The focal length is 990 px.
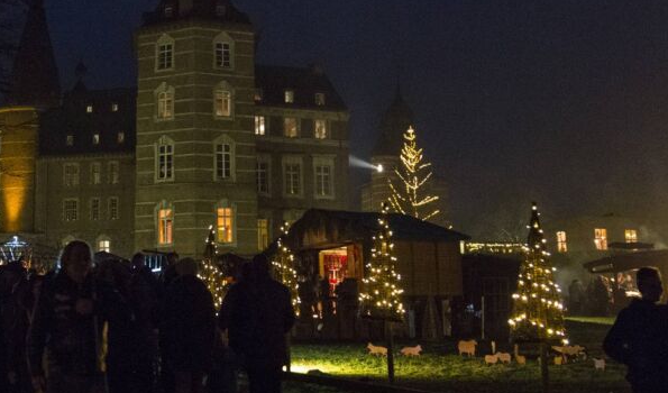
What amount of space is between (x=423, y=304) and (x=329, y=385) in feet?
55.9

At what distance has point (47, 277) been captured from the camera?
7653 mm

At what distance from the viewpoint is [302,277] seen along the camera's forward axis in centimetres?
3190

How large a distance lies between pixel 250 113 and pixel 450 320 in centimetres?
3156

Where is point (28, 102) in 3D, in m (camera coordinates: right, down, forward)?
(-22.24, -6.79, 69.63)

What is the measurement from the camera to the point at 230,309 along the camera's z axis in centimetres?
1056

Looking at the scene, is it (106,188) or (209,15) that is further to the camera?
(106,188)

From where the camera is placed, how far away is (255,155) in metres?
62.5

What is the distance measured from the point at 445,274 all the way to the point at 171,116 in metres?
33.0

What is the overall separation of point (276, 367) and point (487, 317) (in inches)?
903

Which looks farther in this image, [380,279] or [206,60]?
[206,60]

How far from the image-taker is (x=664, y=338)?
8.29 meters

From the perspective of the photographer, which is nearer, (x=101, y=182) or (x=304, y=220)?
(x=304, y=220)

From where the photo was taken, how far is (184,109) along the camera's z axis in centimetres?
5847

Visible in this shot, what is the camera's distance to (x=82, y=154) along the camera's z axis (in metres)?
72.1

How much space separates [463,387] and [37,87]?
59.5 m

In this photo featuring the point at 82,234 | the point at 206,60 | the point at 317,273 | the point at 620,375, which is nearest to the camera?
the point at 620,375

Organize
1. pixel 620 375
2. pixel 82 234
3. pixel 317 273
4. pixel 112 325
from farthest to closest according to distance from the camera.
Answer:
pixel 82 234
pixel 317 273
pixel 620 375
pixel 112 325

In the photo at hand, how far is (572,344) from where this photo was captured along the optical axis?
82.8 ft

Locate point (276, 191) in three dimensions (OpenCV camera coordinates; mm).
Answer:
(-4158, -368, 71106)

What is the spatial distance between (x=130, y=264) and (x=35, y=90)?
200 ft

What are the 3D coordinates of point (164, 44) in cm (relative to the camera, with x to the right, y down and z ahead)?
(-1041, -935, 5954)

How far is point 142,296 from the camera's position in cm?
1154
